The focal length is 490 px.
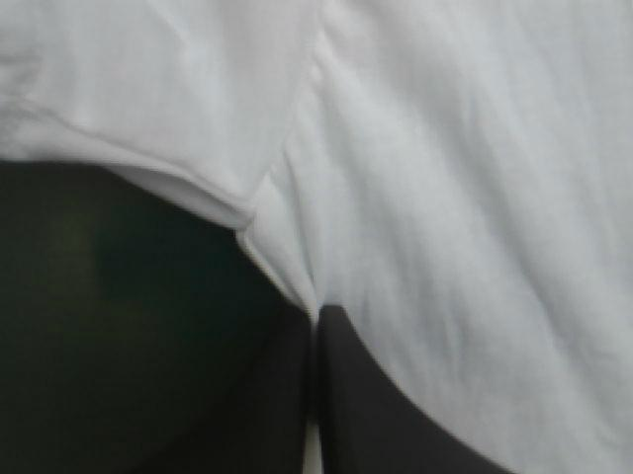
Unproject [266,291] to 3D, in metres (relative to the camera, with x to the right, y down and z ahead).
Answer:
(-0.011, 0.019, 0.117)

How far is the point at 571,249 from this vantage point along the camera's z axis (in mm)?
118

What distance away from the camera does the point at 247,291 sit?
11.7 centimetres

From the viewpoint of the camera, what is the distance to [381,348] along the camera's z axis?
12.1 centimetres

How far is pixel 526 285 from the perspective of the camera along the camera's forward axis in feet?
0.393

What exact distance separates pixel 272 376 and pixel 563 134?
0.280 ft

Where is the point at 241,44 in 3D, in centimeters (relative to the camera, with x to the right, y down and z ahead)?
(-1.5, -3.6, 10.4)

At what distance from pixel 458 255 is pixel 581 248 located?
1.21 inches

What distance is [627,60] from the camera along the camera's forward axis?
0.111 m

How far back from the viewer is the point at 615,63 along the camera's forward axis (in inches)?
4.38

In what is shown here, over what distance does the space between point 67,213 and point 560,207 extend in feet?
0.372

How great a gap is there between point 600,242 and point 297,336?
78mm

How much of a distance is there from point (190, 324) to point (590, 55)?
0.365 feet

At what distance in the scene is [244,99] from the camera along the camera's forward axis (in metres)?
0.106

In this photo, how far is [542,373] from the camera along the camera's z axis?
0.126 meters

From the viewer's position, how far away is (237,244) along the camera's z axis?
114mm

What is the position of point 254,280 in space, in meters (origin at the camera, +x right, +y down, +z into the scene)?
(-0.014, 0.016, 0.116)
